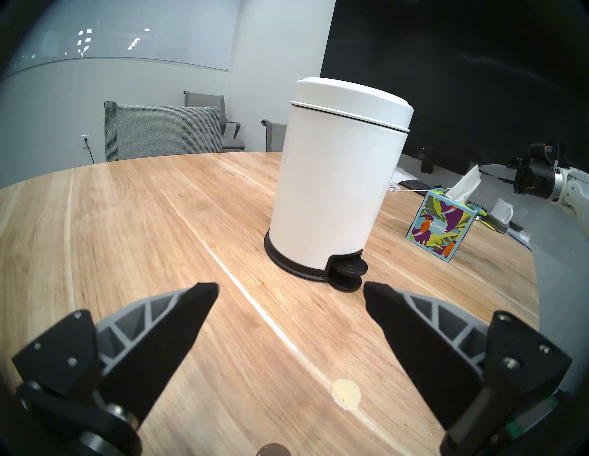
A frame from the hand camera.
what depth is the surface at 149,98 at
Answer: From the viewpoint of this photo, the surface at 149,98 is 190.3 cm away.
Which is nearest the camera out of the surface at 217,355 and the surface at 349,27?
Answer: Between the surface at 217,355 and the surface at 349,27, the one closer to the camera is the surface at 217,355.
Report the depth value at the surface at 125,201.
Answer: The scene depth at the surface at 125,201 is 43.4 cm.
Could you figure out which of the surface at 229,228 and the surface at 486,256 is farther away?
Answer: As for the surface at 229,228 and the surface at 486,256, the farther away is the surface at 486,256.
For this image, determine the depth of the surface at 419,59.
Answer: The surface at 419,59 is at a depth of 97.1 cm.
